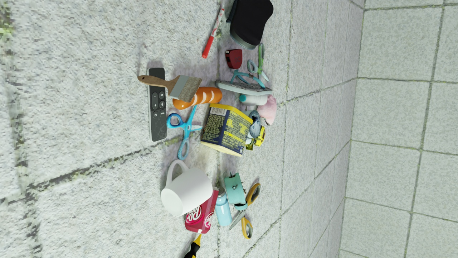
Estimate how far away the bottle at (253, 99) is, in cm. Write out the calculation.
Edges: (239, 99), (267, 100)
Actual size parallel to the image plane ≈ 8.5 cm
Apparent size = sqrt((267 - 239)^2 + (100 - 99)^2) = 28 px
Focal length ≈ 330 px
Depth = focal length * actual size / apparent size = 330 * 8.5 / 28 = 100.2 cm
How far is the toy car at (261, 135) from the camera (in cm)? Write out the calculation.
Edges: (265, 128), (255, 145)
Actual size parallel to the image plane ≈ 6.3 cm
Apparent size = sqrt((265 - 255)^2 + (145 - 128)^2) = 20 px
Depth = focal length * actual size / apparent size = 330 * 6.3 / 20 = 104.0 cm
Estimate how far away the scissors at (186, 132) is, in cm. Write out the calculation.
Edges: (170, 113), (185, 158)
Actual size parallel to the image plane ≈ 10.6 cm
Apparent size = sqrt((185 - 170)^2 + (158 - 113)^2) = 47 px
Depth = focal length * actual size / apparent size = 330 * 10.6 / 47 = 74.4 cm
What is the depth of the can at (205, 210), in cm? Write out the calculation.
Edges: (213, 189), (203, 233)
Actual size parallel to the image plane ≈ 11.2 cm
Apparent size = sqrt((213 - 203)^2 + (233 - 189)^2) = 45 px
Depth = focal length * actual size / apparent size = 330 * 11.2 / 45 = 82.1 cm
